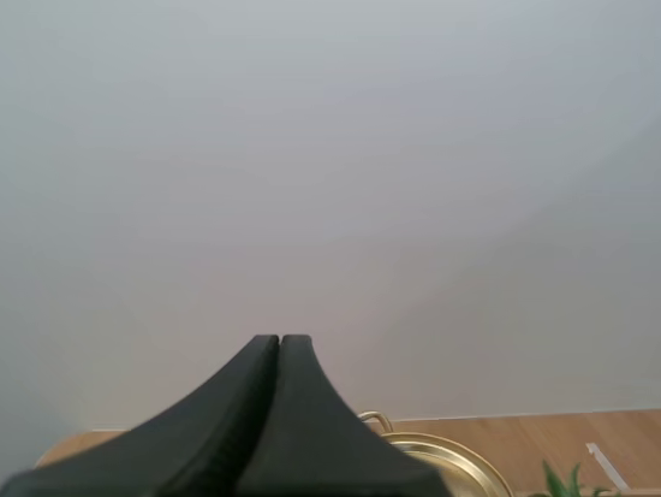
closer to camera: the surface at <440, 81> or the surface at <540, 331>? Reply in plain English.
Going with the surface at <440, 81>.
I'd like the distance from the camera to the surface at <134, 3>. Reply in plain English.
The camera is 461 mm from the surface at <134, 3>.
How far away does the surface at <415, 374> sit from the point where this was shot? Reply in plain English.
Somewhere near 619 mm.
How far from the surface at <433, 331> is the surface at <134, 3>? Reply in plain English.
Estimated: 501 mm.
